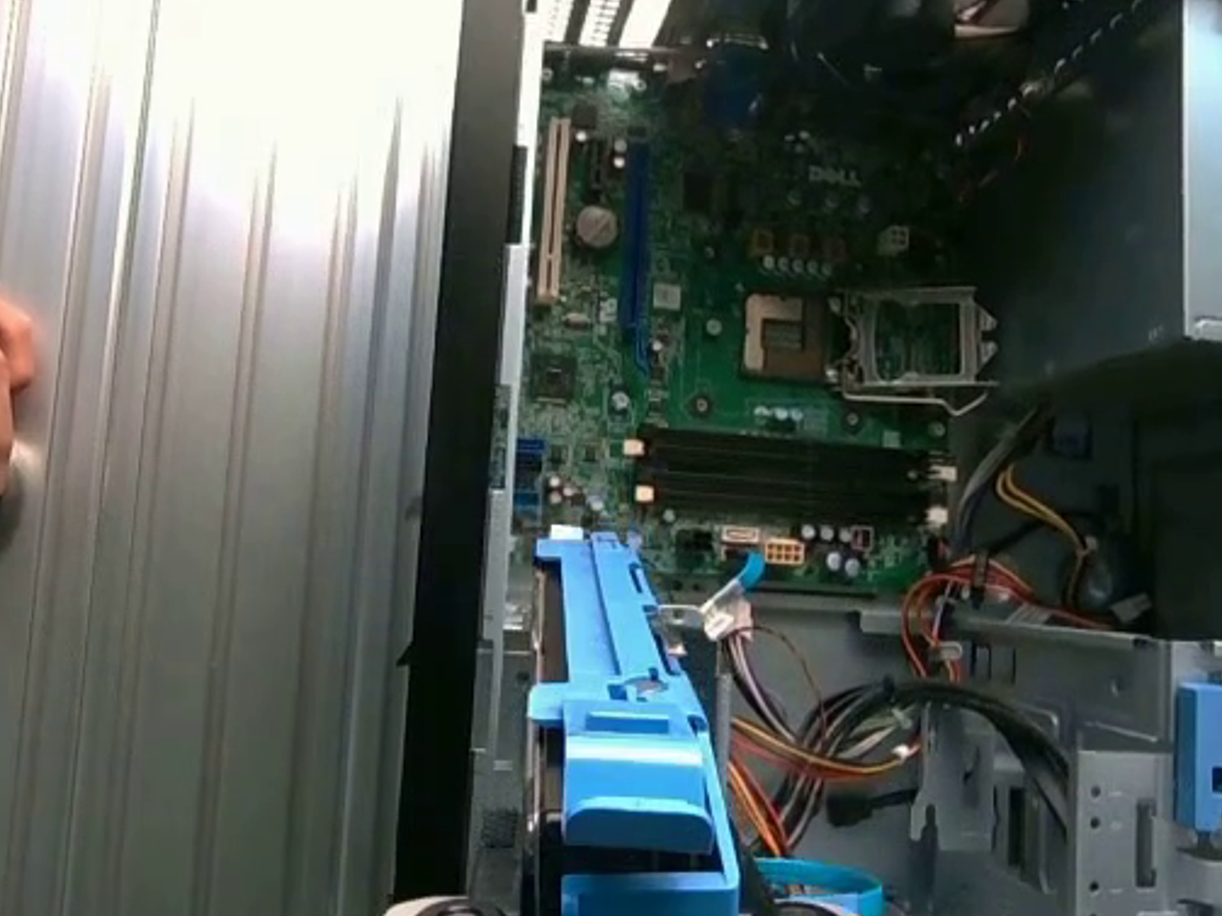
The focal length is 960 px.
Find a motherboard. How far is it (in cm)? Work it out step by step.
Location: (754, 338)
Edge pixels: (739, 552), (775, 114)
Apparent span = √((775 − 739)² + (552 − 114)²) = 439 px
Actual span ≈ 21.7 cm
Distance = focal length × actual span / apparent span = 960 × 21.7 / 439 = 47.5 cm
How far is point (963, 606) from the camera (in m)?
0.442
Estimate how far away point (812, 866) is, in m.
0.338
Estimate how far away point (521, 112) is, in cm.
30.0
